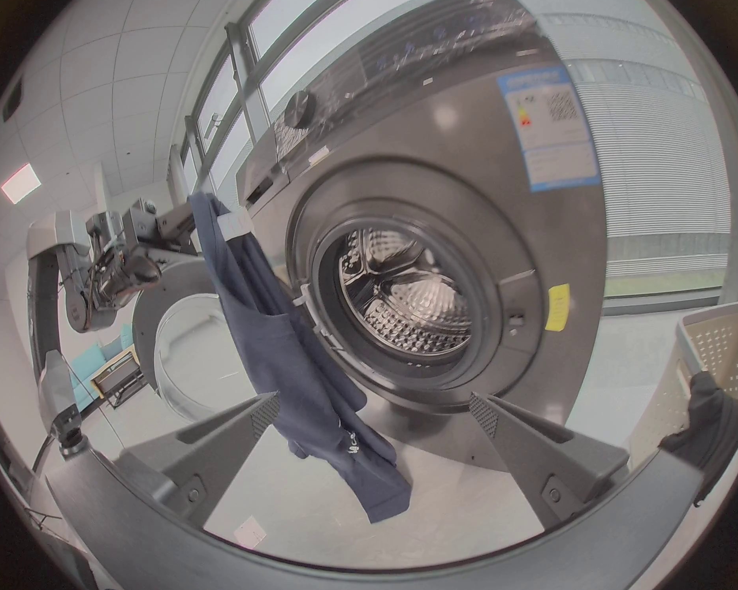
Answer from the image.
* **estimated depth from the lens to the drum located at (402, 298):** 26 in.
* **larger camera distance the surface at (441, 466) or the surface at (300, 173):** The surface at (441, 466).
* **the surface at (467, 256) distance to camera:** 8 in.
